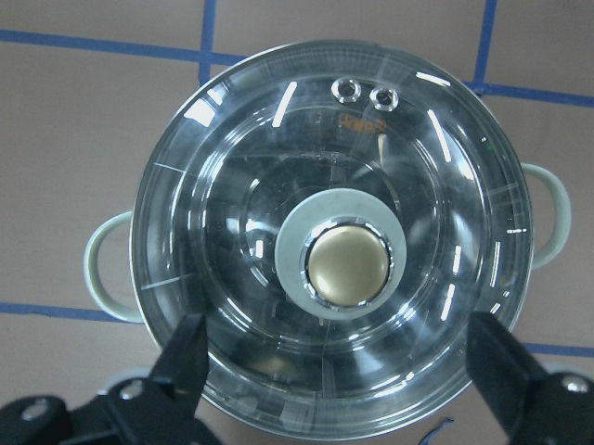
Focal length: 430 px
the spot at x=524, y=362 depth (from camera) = 111 mm
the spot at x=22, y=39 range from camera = 364 mm
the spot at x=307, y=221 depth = 218 mm
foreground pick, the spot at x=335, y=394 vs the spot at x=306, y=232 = the spot at x=306, y=232
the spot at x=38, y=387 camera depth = 402 mm
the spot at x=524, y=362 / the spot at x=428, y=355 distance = 180 mm
